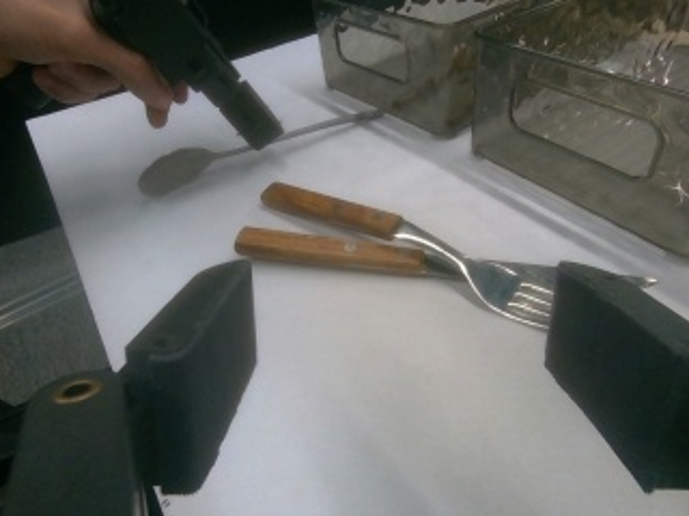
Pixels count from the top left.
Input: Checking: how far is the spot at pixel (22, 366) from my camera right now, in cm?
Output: about 109.2 centimeters
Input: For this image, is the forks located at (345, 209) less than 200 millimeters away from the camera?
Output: no
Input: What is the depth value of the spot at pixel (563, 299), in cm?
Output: about 9.4 centimeters
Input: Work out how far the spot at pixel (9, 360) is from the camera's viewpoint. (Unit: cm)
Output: about 111.1 centimeters
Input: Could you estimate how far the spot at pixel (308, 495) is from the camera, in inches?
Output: about 6.4 inches
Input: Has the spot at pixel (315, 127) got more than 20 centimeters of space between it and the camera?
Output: yes
